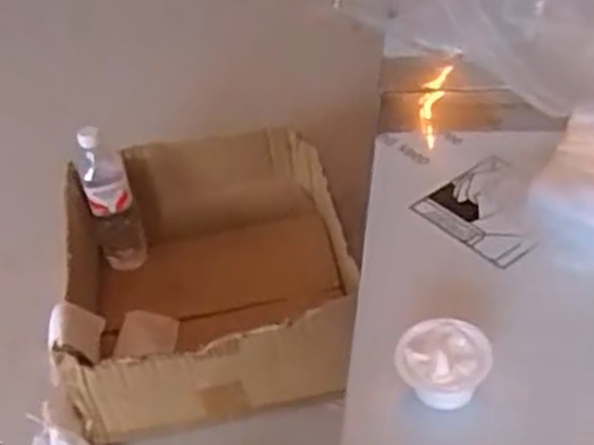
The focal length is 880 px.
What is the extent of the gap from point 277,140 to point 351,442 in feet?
2.622

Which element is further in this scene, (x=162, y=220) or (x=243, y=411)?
(x=162, y=220)

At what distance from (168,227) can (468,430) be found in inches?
36.98

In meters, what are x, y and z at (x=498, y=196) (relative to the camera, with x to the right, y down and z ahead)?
(0.146, -0.019, 0.634)

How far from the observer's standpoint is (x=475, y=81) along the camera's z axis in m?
0.777

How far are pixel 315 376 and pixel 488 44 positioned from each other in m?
0.446

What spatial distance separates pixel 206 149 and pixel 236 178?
0.064m

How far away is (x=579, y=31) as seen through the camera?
26.23 inches

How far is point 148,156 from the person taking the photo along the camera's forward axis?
128.1cm

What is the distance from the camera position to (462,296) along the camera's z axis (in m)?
0.586

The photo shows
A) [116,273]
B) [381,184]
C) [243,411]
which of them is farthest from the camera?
[116,273]

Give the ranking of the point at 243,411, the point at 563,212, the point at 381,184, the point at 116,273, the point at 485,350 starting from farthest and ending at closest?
1. the point at 116,273
2. the point at 243,411
3. the point at 381,184
4. the point at 563,212
5. the point at 485,350

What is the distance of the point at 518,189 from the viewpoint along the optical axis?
63.2 cm

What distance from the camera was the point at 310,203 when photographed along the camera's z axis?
1307mm

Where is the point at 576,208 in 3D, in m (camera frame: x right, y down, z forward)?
(0.192, -0.010, 0.597)

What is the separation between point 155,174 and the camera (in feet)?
4.267

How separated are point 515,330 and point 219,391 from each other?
54.0 cm

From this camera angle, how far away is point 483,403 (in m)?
0.521

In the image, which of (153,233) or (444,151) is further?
(153,233)

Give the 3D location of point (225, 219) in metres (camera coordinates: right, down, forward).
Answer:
(-0.112, -0.005, 1.382)

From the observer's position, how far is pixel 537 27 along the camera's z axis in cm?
70.8

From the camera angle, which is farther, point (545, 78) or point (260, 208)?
point (260, 208)

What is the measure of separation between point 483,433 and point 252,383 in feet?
1.786
